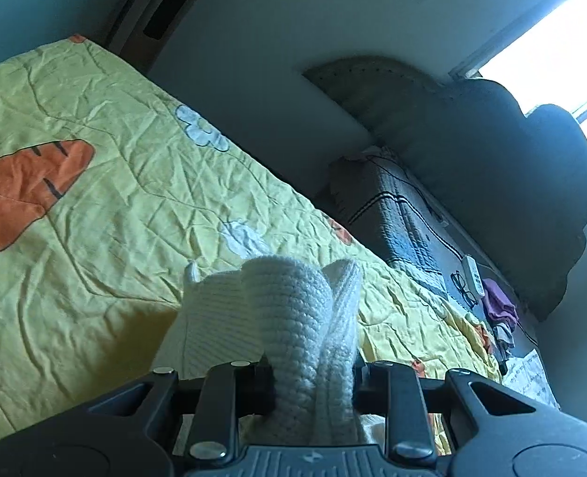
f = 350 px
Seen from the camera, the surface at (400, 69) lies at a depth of 112.4 cm.
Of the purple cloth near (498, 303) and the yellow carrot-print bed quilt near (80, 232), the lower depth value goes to the yellow carrot-print bed quilt.
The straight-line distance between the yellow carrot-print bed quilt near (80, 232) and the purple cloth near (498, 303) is 130.4 cm.
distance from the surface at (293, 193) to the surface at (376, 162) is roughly 69.0 cm
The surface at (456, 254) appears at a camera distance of 119.2 cm.
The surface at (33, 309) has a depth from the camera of 21.3 cm.
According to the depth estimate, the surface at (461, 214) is 148.4 cm from the camera.
